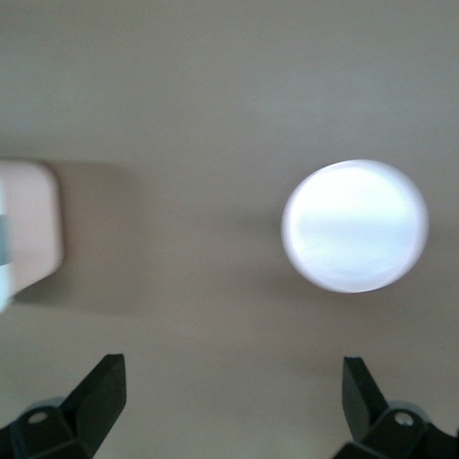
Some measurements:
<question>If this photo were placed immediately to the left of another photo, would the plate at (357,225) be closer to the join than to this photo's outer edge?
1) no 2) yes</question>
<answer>2) yes</answer>
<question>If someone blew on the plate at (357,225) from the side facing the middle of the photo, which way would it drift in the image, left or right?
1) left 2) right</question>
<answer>2) right</answer>
